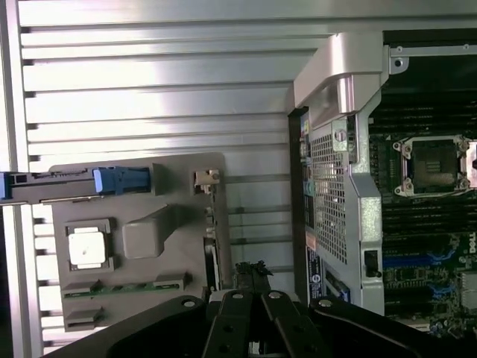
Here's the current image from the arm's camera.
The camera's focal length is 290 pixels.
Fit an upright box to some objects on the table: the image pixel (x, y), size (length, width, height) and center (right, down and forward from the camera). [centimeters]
- silver computer case: [340, 86], [20.1, 4.6, 16.7], [9.3, -0.4, 29.2] cm

